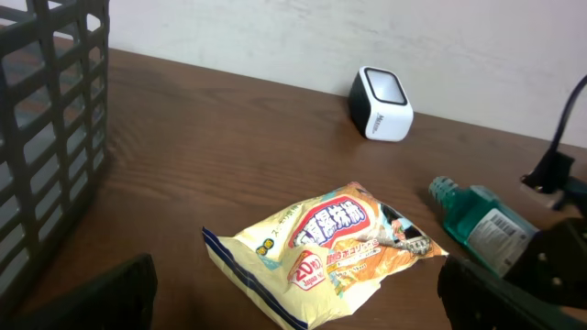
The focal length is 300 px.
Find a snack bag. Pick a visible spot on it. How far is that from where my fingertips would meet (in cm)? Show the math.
Where the fingertips would meet: pixel (292, 271), depth ≈ 9.5 cm
Snack bag: pixel (308, 261), depth ≈ 23.6 cm
Forward = object depth − fingertip depth = 23.6 − 9.5 = 14.1 cm
Right of the fingertips ≈ 1.1 cm
Down from the fingertips ≈ 4.2 cm
Straight-line distance = √(forward² + right² + down²) = √(14.1² + 1.1² + 4.2²) = 14.8 cm
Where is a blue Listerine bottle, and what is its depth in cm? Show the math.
Location: (493, 233)
Opposite edges: (432, 183), (520, 255)
Apparent span = √((520 − 432)² + (255 − 183)²) = 114 px
True span ≈ 13.3 cm
Distance from the camera = focal length × true span ÷ apparent span = 300 × 13.3 ÷ 114 = 35.0 cm
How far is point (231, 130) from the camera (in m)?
0.427
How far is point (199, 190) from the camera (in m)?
0.324
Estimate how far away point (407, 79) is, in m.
0.627
